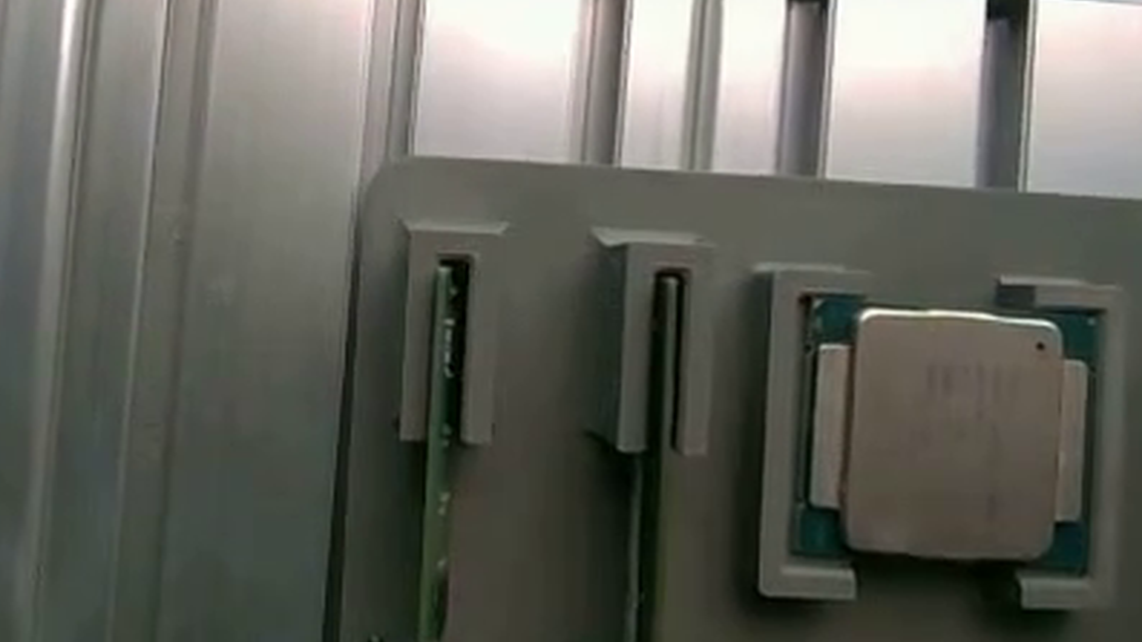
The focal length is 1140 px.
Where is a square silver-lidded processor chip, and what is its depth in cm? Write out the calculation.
Pixel: (959, 390)
Edges: (946, 556), (960, 312)
Span in pixels = √((960 - 946)² + (556 - 312)²) = 244 px
True span ≈ 4.3 cm
Distance = focal length · true span / span in pixels = 1140 · 4.3 / 244 = 20.1 cm
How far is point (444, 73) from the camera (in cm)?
21.8
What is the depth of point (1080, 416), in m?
0.199
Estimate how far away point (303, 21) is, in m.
0.218
